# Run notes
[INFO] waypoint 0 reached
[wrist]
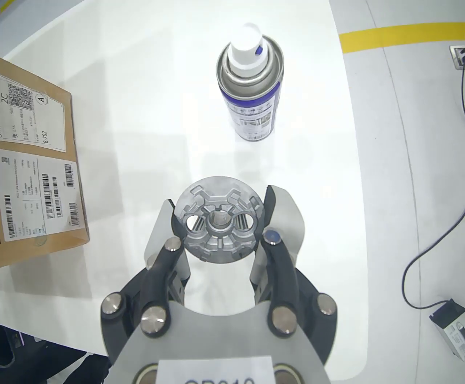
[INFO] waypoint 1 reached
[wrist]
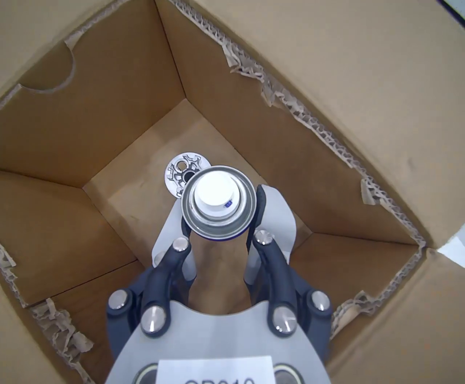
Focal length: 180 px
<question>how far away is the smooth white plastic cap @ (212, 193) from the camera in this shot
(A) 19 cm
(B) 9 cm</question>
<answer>B</answer>
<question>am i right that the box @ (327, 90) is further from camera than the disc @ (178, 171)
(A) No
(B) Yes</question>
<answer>A</answer>
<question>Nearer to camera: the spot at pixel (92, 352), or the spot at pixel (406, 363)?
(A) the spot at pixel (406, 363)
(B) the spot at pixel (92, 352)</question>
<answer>A</answer>
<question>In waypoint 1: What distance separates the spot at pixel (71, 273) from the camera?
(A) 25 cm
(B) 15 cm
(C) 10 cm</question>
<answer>B</answer>
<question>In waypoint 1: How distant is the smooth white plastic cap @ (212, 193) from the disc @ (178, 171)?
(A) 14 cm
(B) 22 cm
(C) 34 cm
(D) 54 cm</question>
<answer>A</answer>
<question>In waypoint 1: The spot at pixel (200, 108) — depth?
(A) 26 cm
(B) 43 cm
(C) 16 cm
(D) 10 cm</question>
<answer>A</answer>
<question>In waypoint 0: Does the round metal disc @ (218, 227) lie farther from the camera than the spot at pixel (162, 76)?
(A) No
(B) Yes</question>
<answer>A</answer>
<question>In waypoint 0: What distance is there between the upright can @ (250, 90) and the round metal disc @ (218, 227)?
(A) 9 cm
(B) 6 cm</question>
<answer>A</answer>
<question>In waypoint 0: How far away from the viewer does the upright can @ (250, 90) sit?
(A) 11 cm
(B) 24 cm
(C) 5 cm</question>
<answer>A</answer>
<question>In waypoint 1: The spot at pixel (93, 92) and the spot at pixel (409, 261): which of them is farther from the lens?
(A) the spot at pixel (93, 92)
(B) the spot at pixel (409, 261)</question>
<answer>A</answer>
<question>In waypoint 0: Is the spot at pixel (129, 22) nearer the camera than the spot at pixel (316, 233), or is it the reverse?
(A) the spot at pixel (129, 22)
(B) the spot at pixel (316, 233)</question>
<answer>B</answer>
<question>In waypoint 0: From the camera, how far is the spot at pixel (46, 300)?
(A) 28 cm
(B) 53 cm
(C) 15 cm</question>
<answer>A</answer>
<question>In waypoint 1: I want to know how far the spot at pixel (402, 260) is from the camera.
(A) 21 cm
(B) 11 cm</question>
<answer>B</answer>
